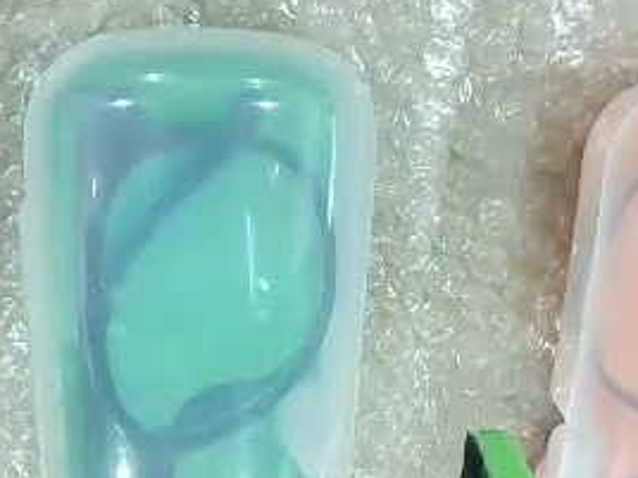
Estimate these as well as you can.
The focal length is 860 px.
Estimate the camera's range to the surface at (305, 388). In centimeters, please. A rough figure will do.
17 cm.
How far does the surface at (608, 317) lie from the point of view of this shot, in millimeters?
About 163 mm.
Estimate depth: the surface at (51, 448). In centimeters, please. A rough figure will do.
It's roughly 16 cm from the lens.
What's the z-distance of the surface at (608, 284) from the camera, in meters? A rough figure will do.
Its depth is about 0.16 m.
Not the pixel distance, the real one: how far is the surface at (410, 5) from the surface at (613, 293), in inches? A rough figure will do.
Just about 3 in.
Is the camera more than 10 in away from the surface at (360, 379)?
No.
